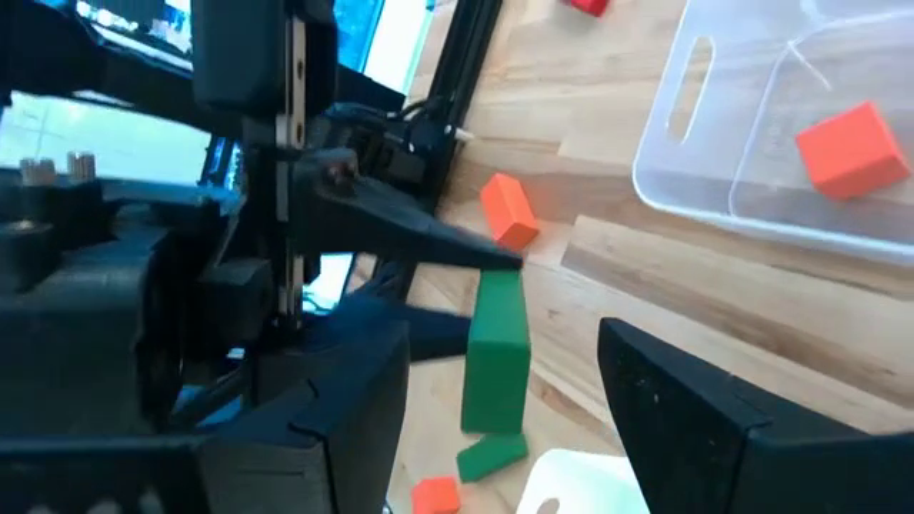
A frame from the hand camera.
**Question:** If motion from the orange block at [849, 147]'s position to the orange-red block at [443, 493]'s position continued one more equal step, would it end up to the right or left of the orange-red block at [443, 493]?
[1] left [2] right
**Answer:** [1]

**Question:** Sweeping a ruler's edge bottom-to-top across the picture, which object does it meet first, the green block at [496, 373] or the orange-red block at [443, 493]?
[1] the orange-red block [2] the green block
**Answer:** [1]

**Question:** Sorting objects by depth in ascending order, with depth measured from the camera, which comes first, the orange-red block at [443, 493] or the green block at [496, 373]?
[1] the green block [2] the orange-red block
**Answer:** [1]

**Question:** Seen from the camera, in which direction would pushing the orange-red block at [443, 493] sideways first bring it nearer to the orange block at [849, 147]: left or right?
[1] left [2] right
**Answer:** [2]

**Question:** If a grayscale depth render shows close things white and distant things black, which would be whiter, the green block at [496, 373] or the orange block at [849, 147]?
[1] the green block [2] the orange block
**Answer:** [1]

